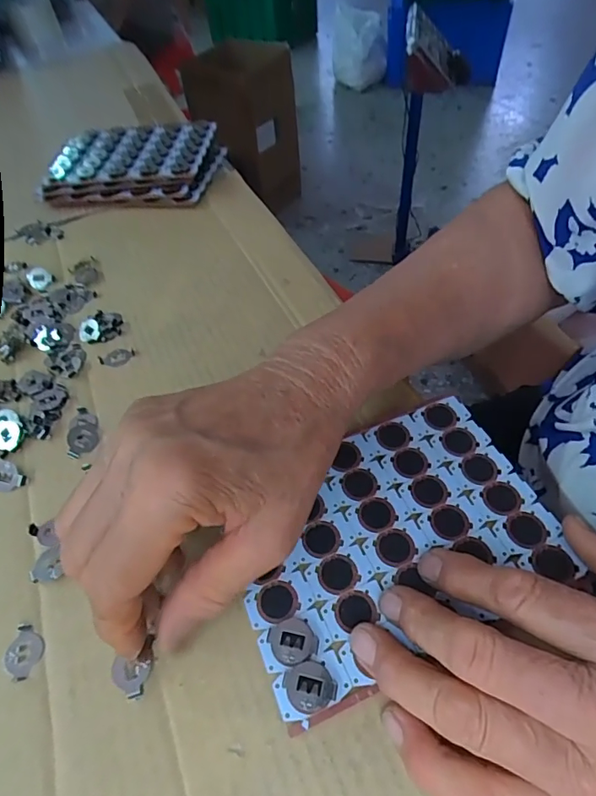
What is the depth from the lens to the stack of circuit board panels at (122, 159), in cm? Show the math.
Edges: (49, 164), (220, 163)
True size across the view ≈ 16.5 cm
Apparent size = √((220 - 49)² + (164 - 163)²) = 171 px
Focal length ≈ 480 px
Depth = focal length × true size / apparent size = 480 × 16.5 / 171 = 46.3 cm
